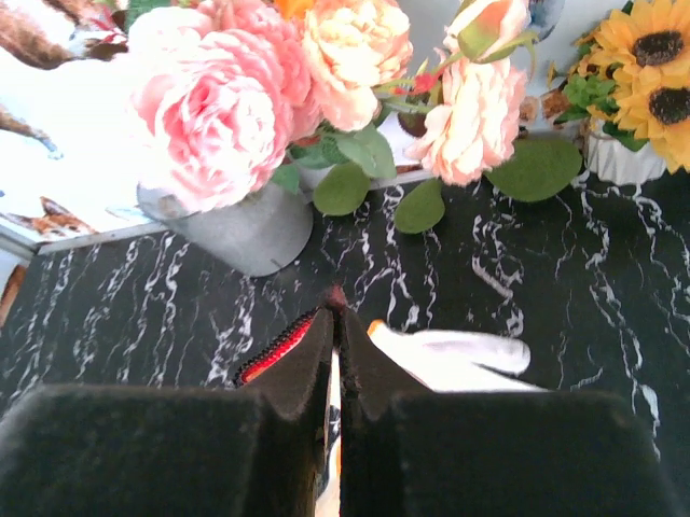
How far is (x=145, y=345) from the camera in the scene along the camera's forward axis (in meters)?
0.60

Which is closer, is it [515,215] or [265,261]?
[515,215]

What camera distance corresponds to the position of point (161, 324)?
1.994ft

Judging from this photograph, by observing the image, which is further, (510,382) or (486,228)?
(486,228)

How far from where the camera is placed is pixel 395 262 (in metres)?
0.51

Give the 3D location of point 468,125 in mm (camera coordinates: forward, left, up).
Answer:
(195, -57, 64)

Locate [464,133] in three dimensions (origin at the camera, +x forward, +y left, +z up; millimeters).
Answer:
(197, -55, 61)

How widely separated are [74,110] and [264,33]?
0.47 meters

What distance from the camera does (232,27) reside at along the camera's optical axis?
17.1cm

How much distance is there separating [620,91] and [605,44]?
1.80 inches

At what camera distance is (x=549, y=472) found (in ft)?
0.10

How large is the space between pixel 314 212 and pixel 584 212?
33.4 centimetres

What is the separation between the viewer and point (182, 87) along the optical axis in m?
0.15

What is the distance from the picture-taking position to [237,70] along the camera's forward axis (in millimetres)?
161

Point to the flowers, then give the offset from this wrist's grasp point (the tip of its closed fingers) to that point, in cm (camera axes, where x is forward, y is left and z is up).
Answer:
(216, 129), offset (1.5, 4.8, 7.1)

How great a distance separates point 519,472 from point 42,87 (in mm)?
639

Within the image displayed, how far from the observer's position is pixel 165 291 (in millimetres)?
635
